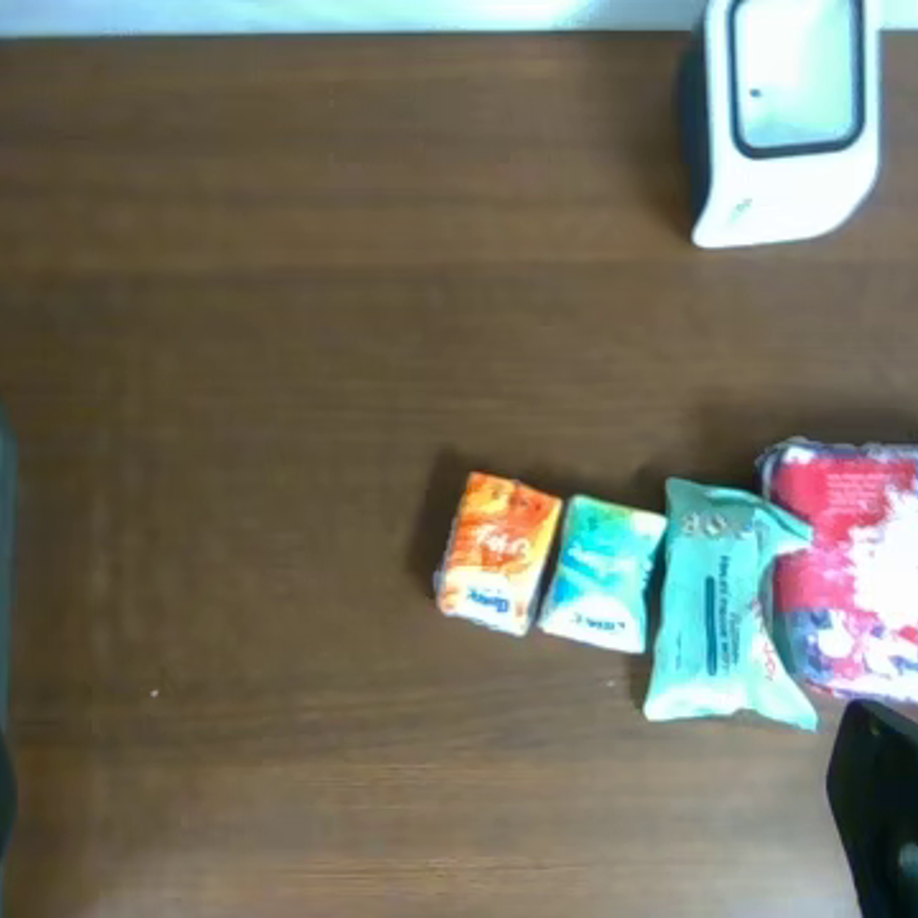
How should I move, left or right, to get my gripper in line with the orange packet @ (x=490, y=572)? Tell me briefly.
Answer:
Right, that's it.
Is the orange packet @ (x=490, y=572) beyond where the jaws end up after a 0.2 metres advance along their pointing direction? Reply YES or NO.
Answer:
YES
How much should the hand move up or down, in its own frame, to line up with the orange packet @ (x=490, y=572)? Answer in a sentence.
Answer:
Go 0.167 metres down.
